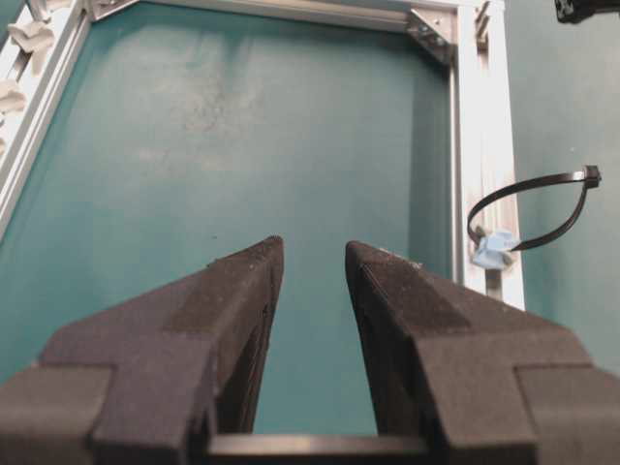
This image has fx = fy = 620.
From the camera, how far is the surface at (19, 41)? Maybe 35.6 centimeters.
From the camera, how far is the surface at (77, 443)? Maybe 6.3 centimeters.
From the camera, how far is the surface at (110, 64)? Maybe 39.6 centimeters.
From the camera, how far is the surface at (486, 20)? Maybe 39.0 centimeters.
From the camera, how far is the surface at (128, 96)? Maybe 38.3 centimeters.
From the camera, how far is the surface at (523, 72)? Maybe 41.5 centimeters.
